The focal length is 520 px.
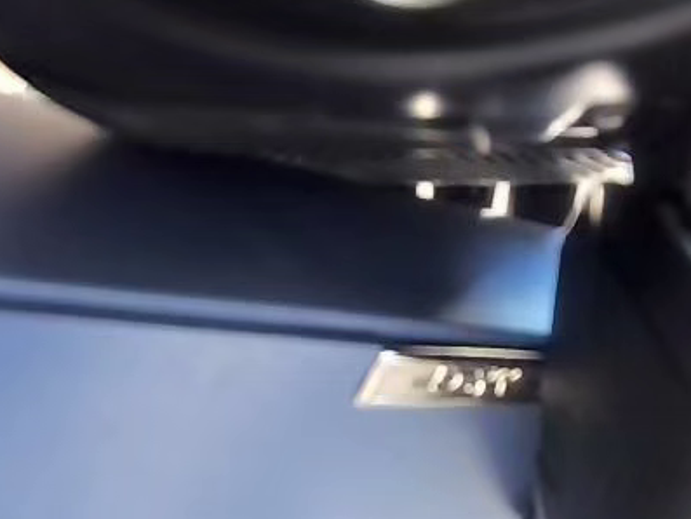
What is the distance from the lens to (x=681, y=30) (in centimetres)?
4.4

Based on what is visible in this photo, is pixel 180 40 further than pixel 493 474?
No

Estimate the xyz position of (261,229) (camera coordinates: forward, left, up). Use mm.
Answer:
(74, 11, 4)

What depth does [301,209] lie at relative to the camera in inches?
3.08

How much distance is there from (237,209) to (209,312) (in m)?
0.017

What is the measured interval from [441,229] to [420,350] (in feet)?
0.073

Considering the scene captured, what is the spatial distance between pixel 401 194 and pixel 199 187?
3.0 cm

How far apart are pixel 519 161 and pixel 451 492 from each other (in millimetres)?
51

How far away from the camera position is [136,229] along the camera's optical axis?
70mm

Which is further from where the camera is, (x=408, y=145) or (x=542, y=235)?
(x=542, y=235)

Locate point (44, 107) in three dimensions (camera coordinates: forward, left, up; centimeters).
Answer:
(8.0, 4.1, 2.1)

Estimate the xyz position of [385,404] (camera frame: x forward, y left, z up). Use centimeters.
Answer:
(7.1, -0.6, -2.0)

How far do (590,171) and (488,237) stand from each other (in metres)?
0.023

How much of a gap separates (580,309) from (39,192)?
0.067 m

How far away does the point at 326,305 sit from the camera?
0.067 meters

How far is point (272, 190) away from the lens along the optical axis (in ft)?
0.262

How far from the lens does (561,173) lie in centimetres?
6.4

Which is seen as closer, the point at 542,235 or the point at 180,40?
the point at 180,40

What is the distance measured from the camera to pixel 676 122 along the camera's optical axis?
4.8 cm

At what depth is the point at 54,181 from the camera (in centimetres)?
7.2

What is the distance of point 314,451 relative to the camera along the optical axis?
0.240 ft
